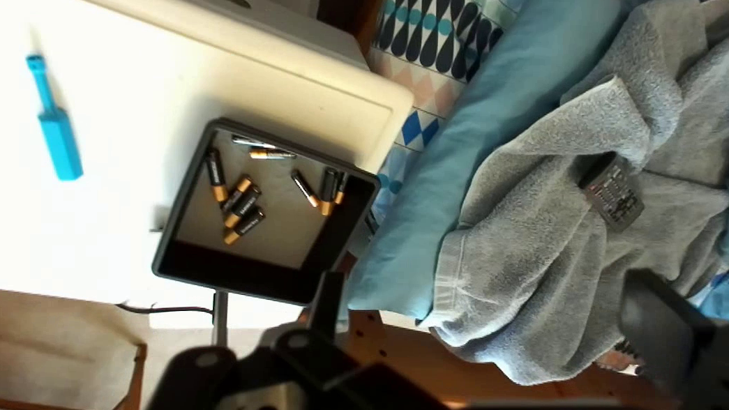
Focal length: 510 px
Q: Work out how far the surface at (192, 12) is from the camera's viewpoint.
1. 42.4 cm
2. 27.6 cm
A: 1
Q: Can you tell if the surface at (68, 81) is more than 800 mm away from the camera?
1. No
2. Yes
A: 1
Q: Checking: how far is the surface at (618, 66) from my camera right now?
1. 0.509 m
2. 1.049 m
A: 1
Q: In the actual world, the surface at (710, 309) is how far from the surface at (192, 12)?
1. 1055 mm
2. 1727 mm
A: 1
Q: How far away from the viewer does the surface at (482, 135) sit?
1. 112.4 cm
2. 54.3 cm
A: 2
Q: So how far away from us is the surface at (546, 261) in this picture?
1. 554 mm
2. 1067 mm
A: 1
